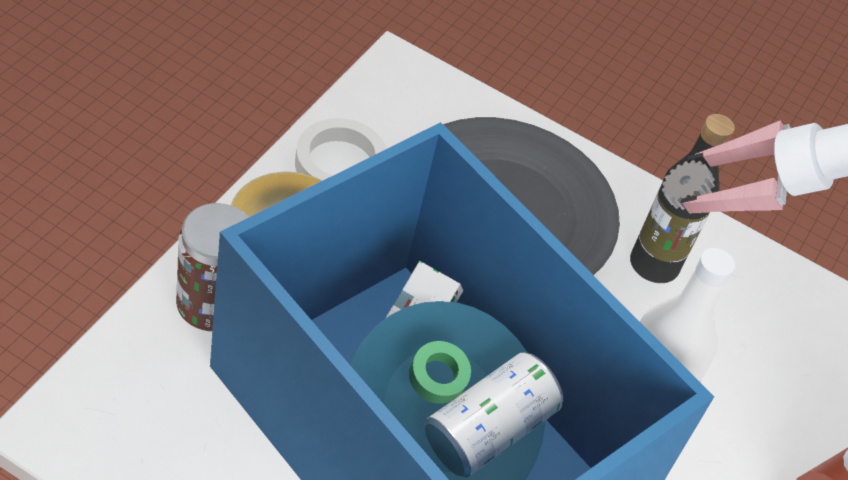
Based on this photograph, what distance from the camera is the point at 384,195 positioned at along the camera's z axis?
138.7 centimetres

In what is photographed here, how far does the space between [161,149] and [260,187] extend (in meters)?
1.270

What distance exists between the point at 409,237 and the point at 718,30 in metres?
1.954

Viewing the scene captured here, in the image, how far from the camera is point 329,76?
295.8 centimetres

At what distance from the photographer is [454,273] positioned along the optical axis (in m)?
1.463

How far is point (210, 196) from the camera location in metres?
2.705

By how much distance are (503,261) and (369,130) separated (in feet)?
1.058

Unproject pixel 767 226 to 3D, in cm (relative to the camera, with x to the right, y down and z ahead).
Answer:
(70.7, -2.8, 289.1)

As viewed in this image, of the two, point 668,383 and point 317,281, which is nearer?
point 668,383

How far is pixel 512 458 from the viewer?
1358 millimetres

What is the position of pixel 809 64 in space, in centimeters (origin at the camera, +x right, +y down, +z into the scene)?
(88.6, -40.3, 322.9)

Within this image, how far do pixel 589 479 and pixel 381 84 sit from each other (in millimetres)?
703

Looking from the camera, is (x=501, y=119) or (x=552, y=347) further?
(x=501, y=119)

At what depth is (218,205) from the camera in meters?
1.392

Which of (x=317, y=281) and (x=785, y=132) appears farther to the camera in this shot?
(x=317, y=281)

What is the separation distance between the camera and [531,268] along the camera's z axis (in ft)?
4.416

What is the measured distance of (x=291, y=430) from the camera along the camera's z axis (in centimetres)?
132.3
